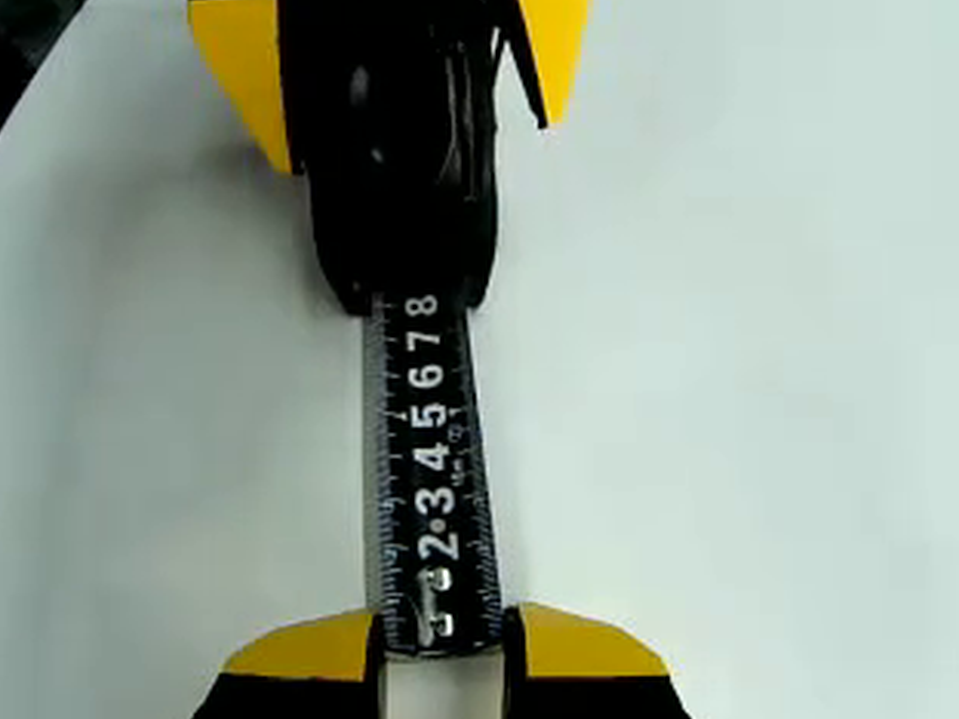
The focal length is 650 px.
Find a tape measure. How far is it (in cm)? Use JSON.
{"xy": [428, 468], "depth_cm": 13.5}
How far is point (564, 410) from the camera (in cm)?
15.1
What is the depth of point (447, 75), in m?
0.135
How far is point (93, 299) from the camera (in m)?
0.177
